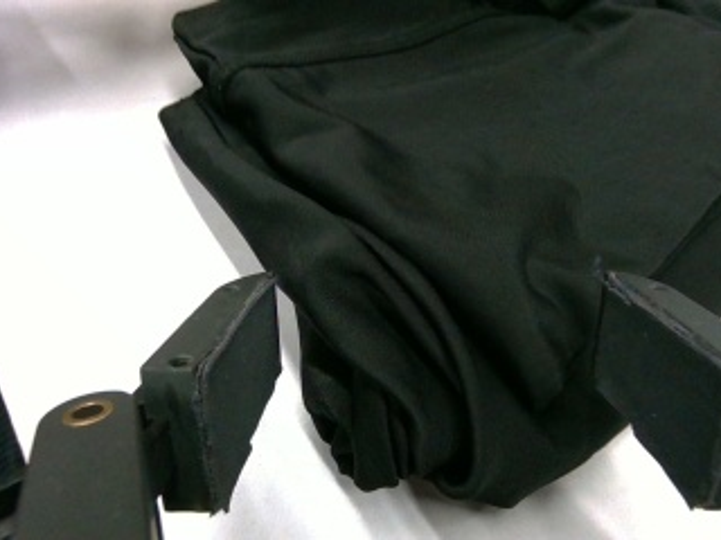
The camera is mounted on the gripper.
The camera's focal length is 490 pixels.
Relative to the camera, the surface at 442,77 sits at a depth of 0.167 meters.
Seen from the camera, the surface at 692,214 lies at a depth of 0.125 meters.
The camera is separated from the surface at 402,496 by 0.108 meters.
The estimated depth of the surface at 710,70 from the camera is 0.154 meters.
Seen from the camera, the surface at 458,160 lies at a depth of 0.135 meters.
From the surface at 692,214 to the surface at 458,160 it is 0.065 meters.
